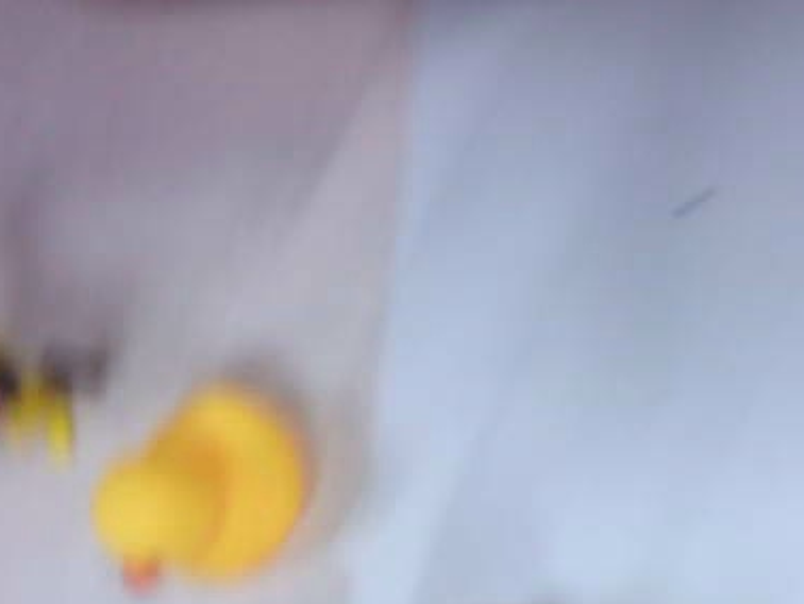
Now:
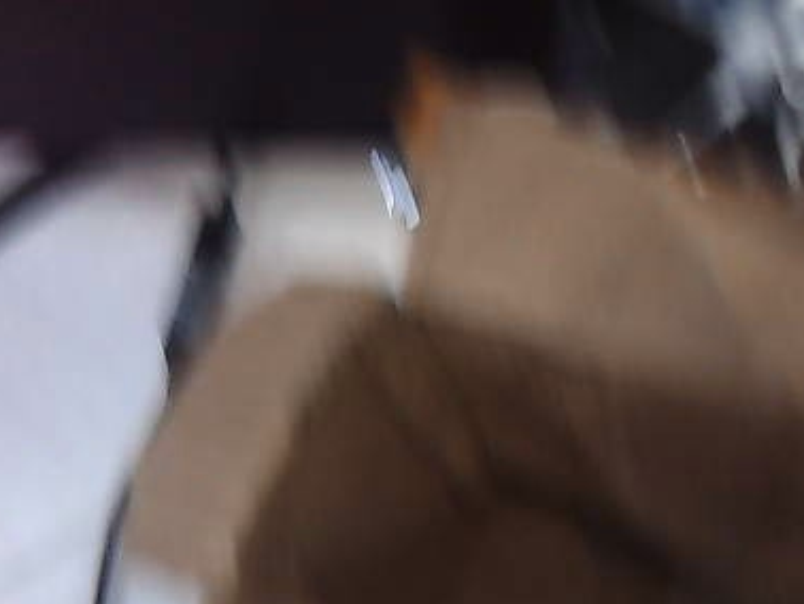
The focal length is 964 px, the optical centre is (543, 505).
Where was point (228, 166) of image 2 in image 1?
out of view
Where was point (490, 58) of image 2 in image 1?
out of view
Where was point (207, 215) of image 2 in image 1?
out of view
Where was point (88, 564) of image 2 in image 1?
out of view
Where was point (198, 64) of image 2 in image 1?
out of view
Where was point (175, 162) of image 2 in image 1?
out of view
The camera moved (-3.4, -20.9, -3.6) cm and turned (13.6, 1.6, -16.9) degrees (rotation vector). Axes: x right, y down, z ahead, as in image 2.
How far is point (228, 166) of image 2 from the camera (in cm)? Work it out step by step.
In image 1: out of view, so can't triangulate
Depth ≈ 48.6 cm
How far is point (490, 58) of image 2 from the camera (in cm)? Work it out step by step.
In image 1: out of view, so can't triangulate
Depth ≈ 39.0 cm
